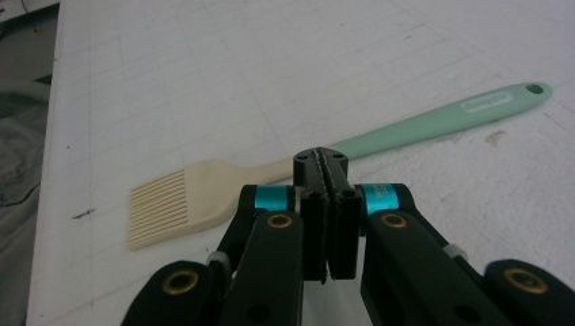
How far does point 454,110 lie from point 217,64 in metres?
0.14

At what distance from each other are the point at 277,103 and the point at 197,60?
75 millimetres

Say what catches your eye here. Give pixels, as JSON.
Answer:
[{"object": "brush", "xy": [353, 154]}]

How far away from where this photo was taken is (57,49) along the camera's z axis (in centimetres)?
23.3

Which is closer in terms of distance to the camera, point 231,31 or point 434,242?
point 434,242

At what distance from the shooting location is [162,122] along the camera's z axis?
0.17 meters

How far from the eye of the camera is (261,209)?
0.08 meters

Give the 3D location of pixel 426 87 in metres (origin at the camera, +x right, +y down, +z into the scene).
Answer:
(0.074, -0.040, 0.156)

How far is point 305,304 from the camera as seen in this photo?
103 mm

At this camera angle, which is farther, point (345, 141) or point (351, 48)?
point (351, 48)

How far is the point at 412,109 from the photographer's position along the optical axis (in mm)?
148

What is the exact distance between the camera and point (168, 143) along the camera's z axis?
15.7 centimetres

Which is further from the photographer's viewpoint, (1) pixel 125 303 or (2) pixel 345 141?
(2) pixel 345 141

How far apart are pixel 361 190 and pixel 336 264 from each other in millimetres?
20

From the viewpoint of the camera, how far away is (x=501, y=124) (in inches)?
5.36

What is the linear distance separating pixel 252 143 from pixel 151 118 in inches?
2.64

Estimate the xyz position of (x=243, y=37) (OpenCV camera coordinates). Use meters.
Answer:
(-0.031, -0.088, 0.206)

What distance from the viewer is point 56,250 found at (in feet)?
0.42
